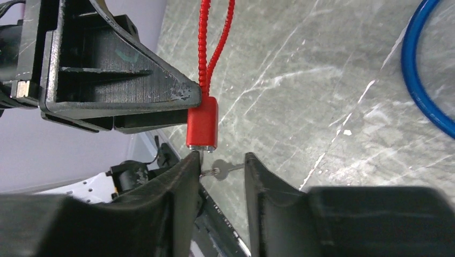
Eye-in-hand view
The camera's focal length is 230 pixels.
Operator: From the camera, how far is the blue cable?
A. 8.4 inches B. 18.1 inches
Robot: A
